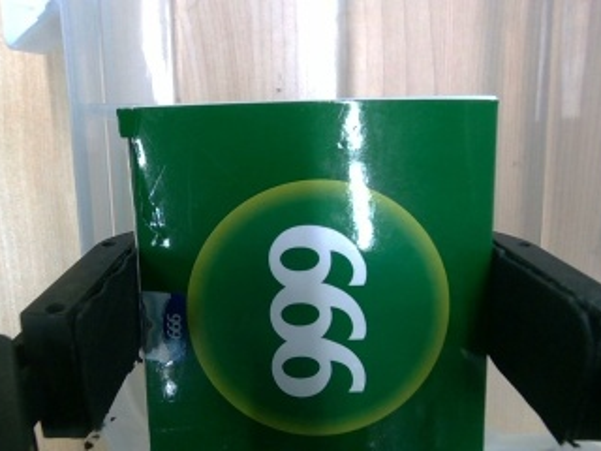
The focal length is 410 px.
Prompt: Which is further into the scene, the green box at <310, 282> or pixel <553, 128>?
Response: Pixel <553, 128>

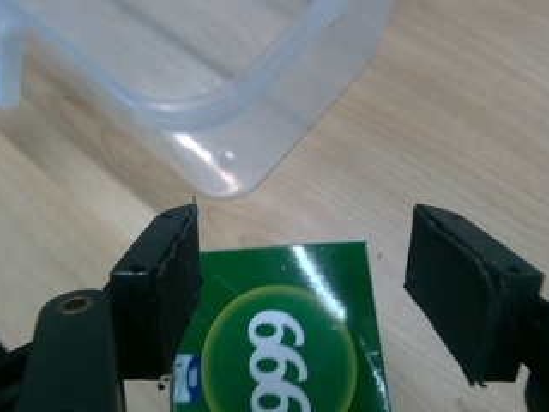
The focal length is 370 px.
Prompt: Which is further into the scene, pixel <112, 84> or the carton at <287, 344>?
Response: Pixel <112, 84>

